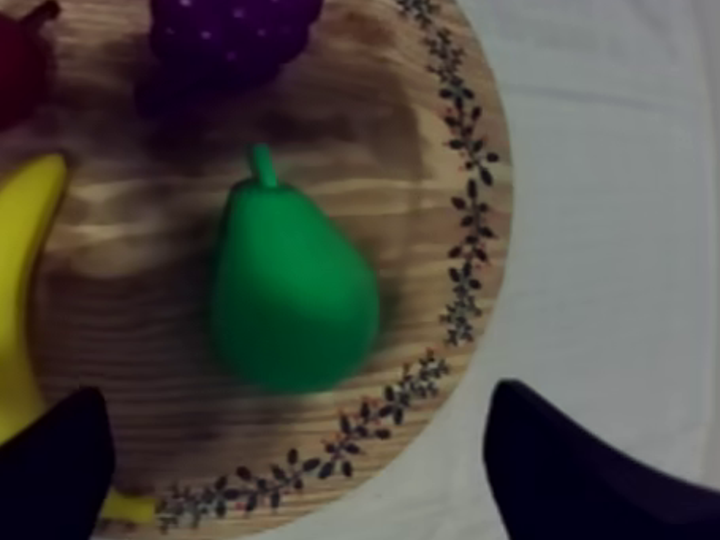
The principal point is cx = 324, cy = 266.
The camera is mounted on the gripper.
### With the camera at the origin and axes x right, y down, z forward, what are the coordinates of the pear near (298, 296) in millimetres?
(-9, 10, 203)

